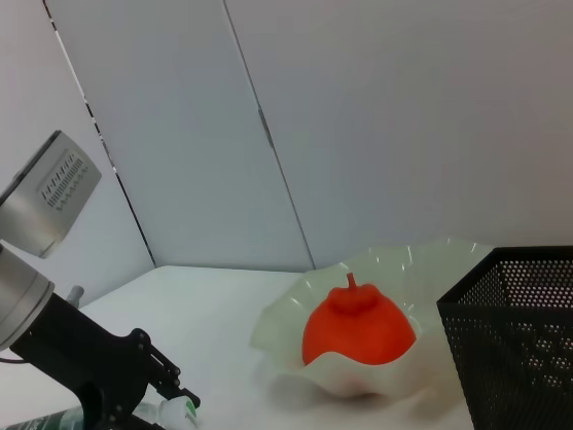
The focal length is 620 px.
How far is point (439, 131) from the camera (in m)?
0.578
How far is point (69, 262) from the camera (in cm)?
100.9
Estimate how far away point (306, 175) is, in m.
0.730
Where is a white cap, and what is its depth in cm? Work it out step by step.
Location: (184, 410)
Opposite edges: (157, 419), (197, 419)
Size in the image = 197 - 157 = 40 px
Physical size ≈ 2.9 cm
Depth = focal length × physical size / size in the image = 620 × 2.9 / 40 = 45.0 cm
